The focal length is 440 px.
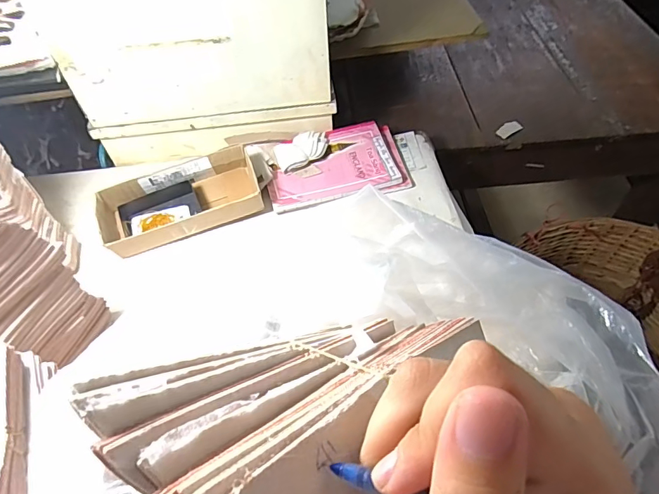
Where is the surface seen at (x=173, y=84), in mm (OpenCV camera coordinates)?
(-280, -293, 790)

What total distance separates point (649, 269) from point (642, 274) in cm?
2.4

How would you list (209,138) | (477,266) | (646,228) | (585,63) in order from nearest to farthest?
(477,266) → (209,138) → (646,228) → (585,63)

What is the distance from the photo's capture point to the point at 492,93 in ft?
3.68

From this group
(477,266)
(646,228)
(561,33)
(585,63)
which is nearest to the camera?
(477,266)

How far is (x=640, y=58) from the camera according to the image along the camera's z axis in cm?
118.2

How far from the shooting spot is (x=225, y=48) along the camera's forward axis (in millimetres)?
745

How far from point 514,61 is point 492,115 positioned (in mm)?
268

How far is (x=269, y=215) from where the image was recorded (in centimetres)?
82.7

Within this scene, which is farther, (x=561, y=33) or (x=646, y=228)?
(x=561, y=33)

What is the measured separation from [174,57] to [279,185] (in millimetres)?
282

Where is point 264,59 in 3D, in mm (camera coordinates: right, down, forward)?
(-114, -330, 769)

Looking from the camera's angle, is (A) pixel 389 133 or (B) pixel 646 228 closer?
(A) pixel 389 133

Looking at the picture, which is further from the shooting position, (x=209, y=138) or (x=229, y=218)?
(x=209, y=138)

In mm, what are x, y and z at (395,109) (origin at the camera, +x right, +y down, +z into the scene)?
(164, -346, 1099)

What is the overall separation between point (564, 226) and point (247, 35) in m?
0.87

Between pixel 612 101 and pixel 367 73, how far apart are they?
2.071 feet

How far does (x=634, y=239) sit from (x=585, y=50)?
55.4cm

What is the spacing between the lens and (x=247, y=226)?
0.84m

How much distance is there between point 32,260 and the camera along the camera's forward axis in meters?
0.52

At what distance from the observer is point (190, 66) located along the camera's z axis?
766mm

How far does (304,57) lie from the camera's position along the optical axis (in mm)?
778

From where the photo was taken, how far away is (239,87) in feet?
2.66
